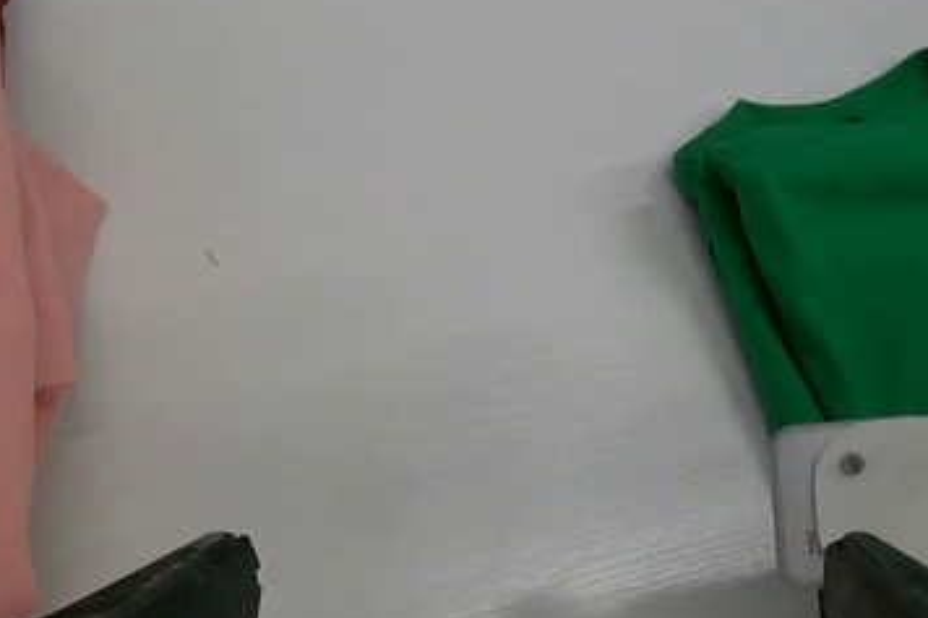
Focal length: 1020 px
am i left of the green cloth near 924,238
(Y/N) Y.
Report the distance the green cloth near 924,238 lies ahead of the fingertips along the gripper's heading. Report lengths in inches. 10.2 inches.
